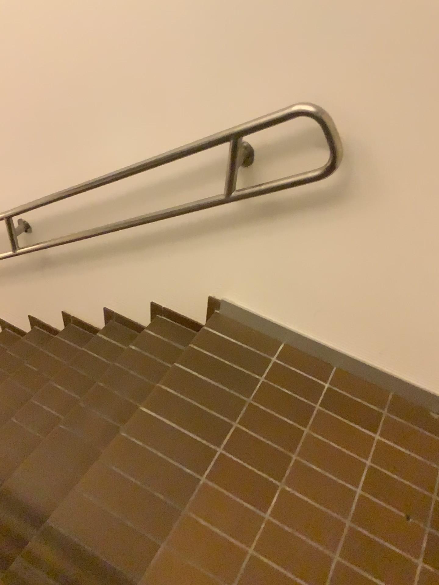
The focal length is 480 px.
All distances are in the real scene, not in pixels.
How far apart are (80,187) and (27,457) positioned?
3.35 ft

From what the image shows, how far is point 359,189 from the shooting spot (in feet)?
4.40

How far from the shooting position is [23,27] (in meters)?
1.60

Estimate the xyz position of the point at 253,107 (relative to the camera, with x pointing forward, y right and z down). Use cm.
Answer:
(135, 10, -50)

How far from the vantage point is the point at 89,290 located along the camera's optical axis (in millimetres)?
2311

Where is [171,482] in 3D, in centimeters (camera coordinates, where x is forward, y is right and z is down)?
(140, -14, 57)

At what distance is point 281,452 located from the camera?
4.92 feet

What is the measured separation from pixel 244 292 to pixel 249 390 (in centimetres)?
36

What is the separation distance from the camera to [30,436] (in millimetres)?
1889

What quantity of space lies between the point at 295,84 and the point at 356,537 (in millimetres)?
1235

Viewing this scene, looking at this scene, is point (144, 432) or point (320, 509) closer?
point (320, 509)

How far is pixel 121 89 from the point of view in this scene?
1.54 metres

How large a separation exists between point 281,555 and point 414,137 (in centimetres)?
113

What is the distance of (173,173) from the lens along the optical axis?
1.64 metres

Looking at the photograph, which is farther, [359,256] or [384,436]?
[384,436]

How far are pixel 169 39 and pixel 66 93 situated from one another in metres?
0.48

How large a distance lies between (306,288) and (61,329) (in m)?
1.49

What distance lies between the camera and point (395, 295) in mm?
1479

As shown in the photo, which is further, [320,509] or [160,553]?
[320,509]

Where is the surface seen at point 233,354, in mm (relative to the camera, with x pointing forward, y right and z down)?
(1782, 54, 250)

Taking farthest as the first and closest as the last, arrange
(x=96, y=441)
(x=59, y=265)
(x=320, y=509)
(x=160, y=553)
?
(x=59, y=265)
(x=96, y=441)
(x=320, y=509)
(x=160, y=553)

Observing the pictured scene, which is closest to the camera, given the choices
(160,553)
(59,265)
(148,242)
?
(160,553)

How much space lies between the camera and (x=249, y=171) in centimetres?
149
